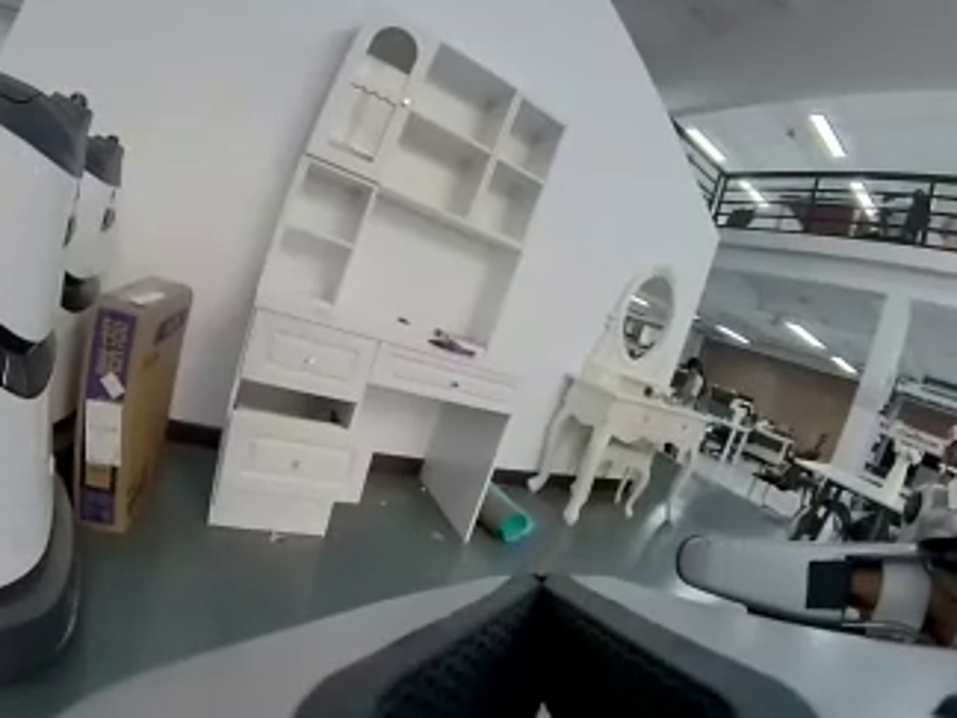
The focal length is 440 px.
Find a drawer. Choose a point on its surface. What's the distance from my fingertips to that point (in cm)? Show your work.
Where the fingertips would meet: at (564, 568), depth ≈ 11.0 cm
Drawer: at (302, 356), depth ≈ 125.6 cm
Ahead = object depth - fingertip depth = 125.6 - 11.0 = 114.6 cm
Right of the fingertips ≈ -70.2 cm
Down from the fingertips ≈ -7.5 cm
Straight-line distance = sqrt(ahead^2 + right^2 + down^2) = sqrt(114.6^2 + (-70.2)^2 + (-7.5)^2) = 134.6 cm
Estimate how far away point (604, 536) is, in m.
2.328
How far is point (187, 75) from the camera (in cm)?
125.4
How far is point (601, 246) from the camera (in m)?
2.497
